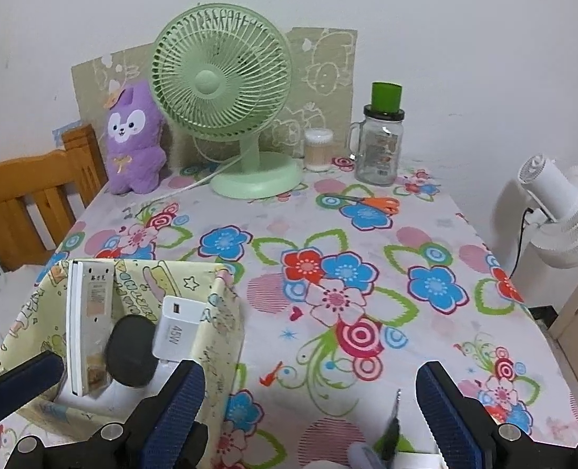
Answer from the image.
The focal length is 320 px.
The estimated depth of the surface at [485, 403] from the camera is 23.1 cm.
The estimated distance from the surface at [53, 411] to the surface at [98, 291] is 12.1 cm.
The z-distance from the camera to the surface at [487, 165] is 70.3 cm.
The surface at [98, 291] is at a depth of 24.9 cm.
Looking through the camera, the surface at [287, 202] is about 53.4 cm away.
